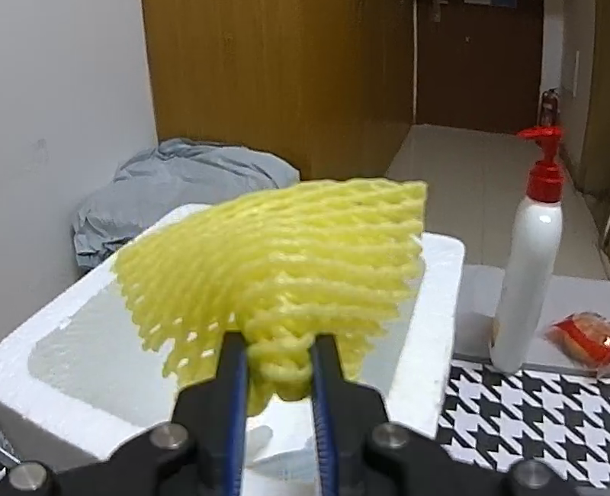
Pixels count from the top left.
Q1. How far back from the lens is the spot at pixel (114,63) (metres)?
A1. 1.3 m

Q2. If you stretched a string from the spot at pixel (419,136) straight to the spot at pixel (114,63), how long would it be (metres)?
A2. 2.7 m

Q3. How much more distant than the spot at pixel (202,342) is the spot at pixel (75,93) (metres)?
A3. 1.1 m

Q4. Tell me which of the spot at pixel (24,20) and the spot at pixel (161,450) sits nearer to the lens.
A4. the spot at pixel (161,450)

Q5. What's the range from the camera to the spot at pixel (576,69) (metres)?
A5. 2.6 m

